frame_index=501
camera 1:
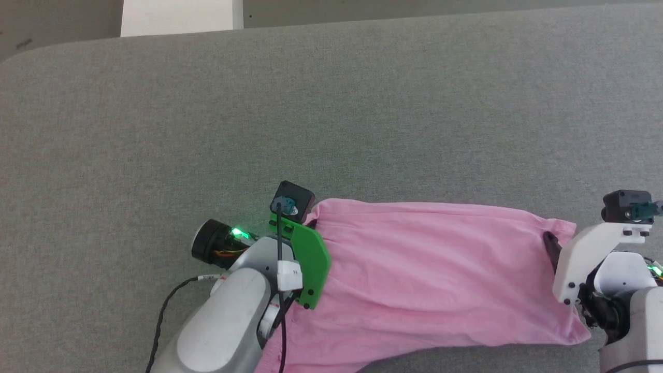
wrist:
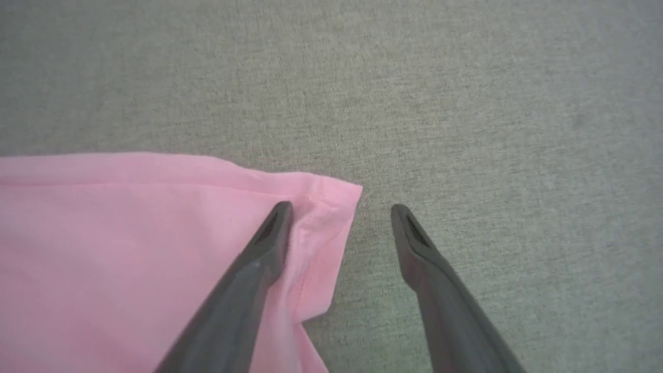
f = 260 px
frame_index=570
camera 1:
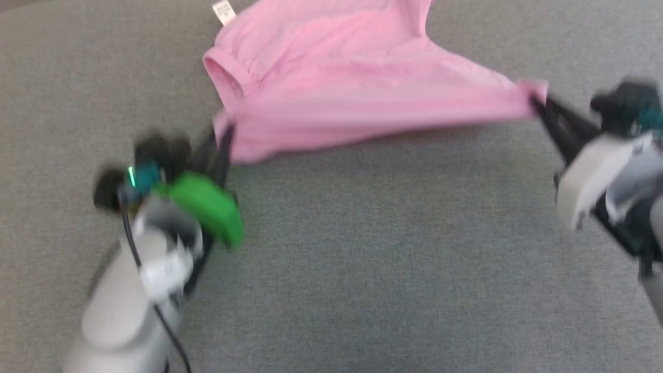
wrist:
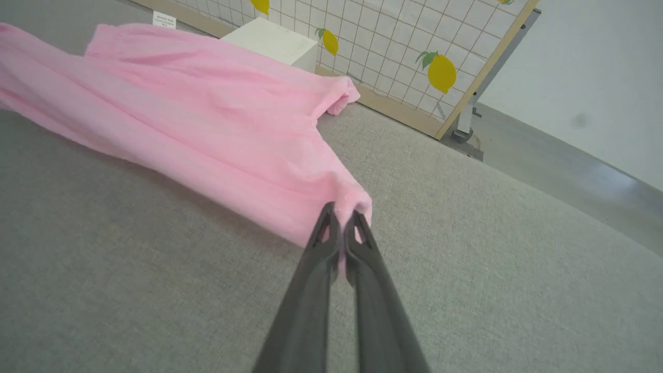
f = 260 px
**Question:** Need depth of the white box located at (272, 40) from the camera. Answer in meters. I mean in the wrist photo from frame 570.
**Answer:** 0.749 meters

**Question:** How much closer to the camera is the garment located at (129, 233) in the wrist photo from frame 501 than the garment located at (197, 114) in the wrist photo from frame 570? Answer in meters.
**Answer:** 0.102 meters

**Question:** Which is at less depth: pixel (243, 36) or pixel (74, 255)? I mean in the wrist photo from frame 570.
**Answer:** pixel (74, 255)

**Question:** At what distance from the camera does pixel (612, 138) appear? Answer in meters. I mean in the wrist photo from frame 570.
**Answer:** 0.744 meters

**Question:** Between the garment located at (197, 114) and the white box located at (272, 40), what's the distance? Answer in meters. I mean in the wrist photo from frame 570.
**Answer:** 0.656 meters

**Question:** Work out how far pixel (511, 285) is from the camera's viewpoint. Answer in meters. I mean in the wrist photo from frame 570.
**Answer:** 0.210 meters

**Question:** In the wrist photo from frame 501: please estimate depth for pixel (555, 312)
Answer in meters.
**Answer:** 0.106 meters

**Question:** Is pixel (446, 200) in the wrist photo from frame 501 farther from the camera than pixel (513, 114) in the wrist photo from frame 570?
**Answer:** nope

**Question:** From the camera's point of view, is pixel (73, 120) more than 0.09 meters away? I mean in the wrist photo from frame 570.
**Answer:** yep

